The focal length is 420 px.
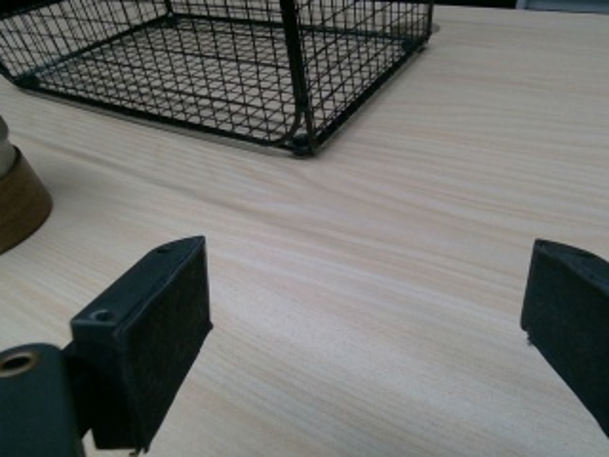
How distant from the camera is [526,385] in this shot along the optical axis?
13.2 centimetres

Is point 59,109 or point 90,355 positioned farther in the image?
point 59,109

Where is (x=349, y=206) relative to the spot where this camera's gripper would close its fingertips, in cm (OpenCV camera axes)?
(0.9, -1.8, 10.0)

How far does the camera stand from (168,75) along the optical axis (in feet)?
1.228

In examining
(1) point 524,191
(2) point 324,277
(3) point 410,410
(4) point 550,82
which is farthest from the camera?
(4) point 550,82

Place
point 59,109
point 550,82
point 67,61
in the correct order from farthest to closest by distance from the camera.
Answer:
1. point 67,61
2. point 59,109
3. point 550,82

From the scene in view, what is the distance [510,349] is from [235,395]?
98mm

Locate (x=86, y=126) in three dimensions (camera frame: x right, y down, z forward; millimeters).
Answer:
(-162, -76, 316)

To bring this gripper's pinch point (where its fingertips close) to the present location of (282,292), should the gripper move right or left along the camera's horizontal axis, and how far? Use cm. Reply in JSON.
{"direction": "left", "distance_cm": 2.3}

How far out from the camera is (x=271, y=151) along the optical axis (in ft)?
0.851

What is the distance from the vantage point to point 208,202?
8.98 inches

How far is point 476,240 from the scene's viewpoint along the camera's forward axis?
183 mm

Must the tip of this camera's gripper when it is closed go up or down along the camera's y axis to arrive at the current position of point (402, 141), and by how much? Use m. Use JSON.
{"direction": "up", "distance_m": 0.060}

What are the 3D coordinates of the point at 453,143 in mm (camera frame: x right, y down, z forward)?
(90, -51, 243)

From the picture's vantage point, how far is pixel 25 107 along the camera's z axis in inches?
14.01

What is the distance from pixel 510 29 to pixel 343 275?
0.332 metres

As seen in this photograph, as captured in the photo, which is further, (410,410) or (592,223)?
(592,223)

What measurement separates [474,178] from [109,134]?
25.0cm

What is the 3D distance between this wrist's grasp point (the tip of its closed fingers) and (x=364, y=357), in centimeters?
5.4

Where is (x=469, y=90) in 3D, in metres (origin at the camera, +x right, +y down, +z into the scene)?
(0.119, -0.099, 0.292)

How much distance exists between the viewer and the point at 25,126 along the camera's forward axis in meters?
0.328

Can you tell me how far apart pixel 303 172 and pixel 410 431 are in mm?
151

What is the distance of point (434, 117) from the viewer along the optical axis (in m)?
0.268

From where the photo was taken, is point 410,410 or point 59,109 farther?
point 59,109

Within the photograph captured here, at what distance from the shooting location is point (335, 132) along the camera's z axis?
258 mm

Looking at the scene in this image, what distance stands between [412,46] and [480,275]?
0.776ft

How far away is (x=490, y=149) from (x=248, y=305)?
164 millimetres
